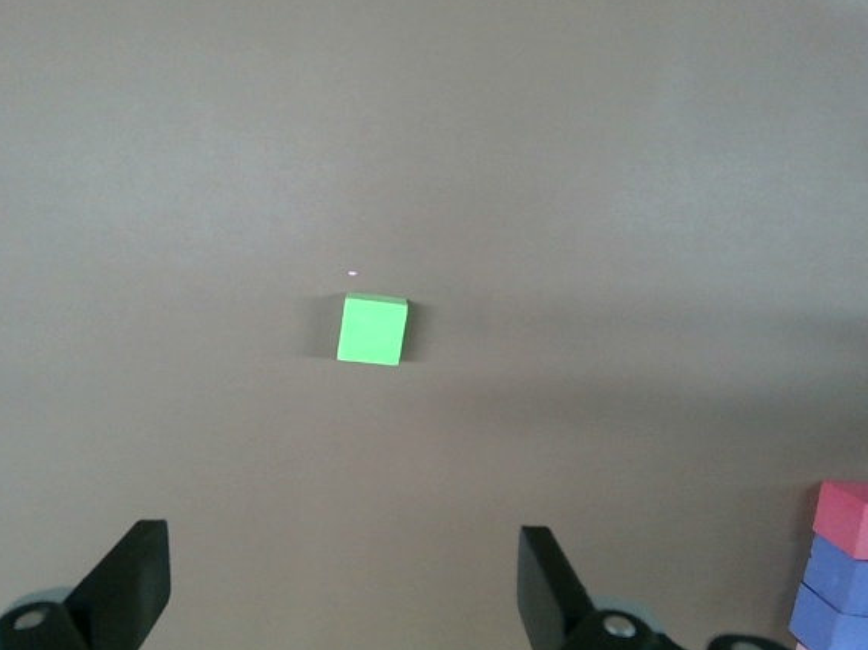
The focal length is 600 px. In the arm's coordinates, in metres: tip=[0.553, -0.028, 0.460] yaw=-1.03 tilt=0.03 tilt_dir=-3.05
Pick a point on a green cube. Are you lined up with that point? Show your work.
Green cube: pixel (371, 333)
Where the gripper would land: (377, 346)
Gap right in the image ≈ -0.005 m
Gap up in the image ≈ 0.013 m
Image right, in the arm's axes = (cos(yaw), sin(yaw)) = (cos(-1.03), sin(-1.03)) = (0.515, -0.857)
Image up, in the arm's axes = (-sin(yaw), cos(yaw)) = (0.857, 0.515)
Move = gap right × image right + gap up × image up = -0.005 × (0.515, -0.857) + 0.013 × (0.857, 0.515) = (0.009, 0.011) m
Target = tip + move = (0.553, -0.028) + (0.009, 0.011) = (0.562, -0.017) m
Length of the move = √(0.009² + 0.011²) = 0.014 m
Lined up (within 0.02 m)? 0.014 < 0.02, so yes
